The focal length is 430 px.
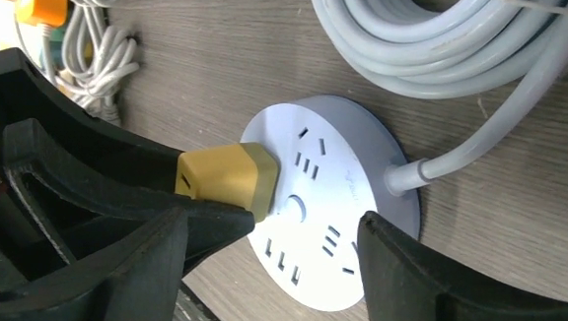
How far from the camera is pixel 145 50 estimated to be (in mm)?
389

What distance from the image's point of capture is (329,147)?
188 millimetres

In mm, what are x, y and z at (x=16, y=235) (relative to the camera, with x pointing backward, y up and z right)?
(-144, -26, -92)

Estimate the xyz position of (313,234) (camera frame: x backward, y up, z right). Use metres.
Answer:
(-0.209, -0.037, 0.014)

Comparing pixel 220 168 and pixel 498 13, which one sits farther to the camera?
pixel 220 168

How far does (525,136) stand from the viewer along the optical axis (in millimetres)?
153

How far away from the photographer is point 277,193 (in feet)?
0.74

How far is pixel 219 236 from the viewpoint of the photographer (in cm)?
20.6

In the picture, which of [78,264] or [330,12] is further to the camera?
[330,12]

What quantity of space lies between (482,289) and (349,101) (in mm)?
142

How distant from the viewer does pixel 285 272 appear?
0.23 m

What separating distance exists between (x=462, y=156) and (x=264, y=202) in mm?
107

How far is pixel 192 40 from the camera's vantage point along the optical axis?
31.8 centimetres

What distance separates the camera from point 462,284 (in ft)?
0.26

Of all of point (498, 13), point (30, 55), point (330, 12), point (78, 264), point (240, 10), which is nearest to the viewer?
point (78, 264)

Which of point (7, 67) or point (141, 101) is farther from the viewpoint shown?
point (141, 101)

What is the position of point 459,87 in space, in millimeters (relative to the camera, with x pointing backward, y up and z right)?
(-142, 24, 58)

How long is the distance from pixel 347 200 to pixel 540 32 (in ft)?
0.32

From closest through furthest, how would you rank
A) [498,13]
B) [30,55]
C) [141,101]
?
[498,13] < [141,101] < [30,55]

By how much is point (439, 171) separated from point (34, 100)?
15.5 cm

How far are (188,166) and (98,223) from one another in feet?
0.18

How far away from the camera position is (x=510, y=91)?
0.15 metres
